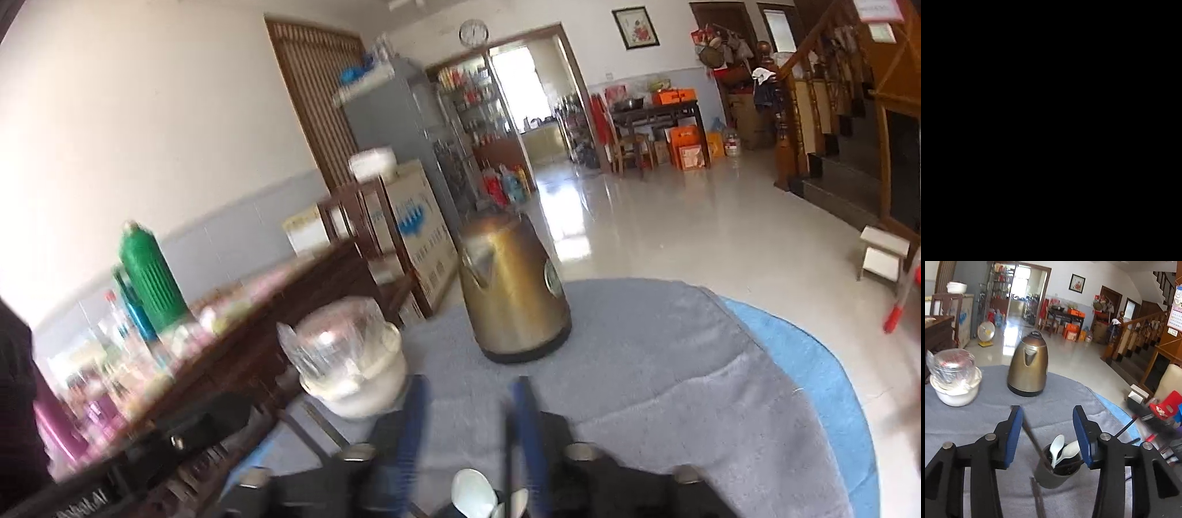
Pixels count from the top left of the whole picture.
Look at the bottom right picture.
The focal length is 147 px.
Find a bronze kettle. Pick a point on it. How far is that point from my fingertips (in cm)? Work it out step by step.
Where the fingertips would meet: at (1045, 409), depth ≈ 13.1 cm
Bronze kettle: at (1027, 369), depth ≈ 49.9 cm
Forward = object depth - fingertip depth = 49.9 - 13.1 = 36.8 cm
Right of the fingertips ≈ -6.3 cm
Down from the fingertips ≈ -4.4 cm
Total distance = sqrt(forward^2 + right^2 + down^2) = sqrt(36.8^2 + (-6.3)^2 + (-4.4)^2) = 37.6 cm
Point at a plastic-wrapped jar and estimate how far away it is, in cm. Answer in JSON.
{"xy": [955, 381], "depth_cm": 35.2}
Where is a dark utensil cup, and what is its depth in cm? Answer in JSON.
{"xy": [1058, 473], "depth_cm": 23.1}
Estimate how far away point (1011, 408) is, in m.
0.465
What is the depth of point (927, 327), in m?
0.443
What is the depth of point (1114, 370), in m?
2.725
